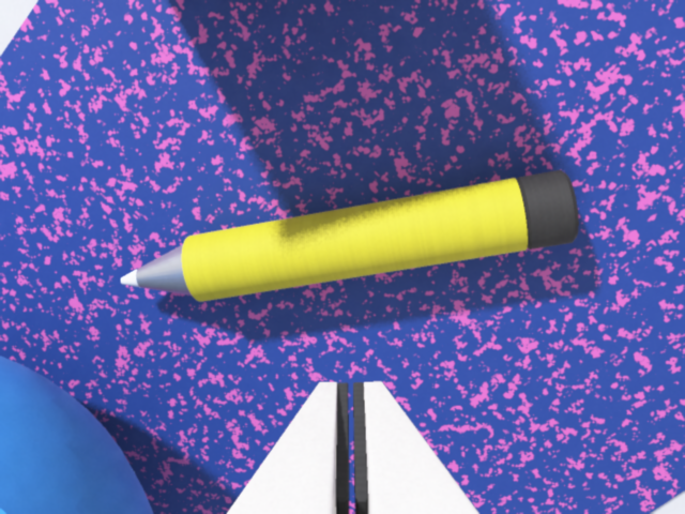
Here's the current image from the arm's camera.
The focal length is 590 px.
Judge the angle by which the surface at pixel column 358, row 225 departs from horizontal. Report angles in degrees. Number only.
40
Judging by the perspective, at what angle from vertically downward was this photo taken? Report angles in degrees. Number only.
18
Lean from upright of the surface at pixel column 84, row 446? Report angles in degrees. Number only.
20
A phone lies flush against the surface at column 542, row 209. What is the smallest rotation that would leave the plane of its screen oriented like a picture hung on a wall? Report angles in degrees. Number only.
74
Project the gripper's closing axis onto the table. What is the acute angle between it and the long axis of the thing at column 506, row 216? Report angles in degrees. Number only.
11
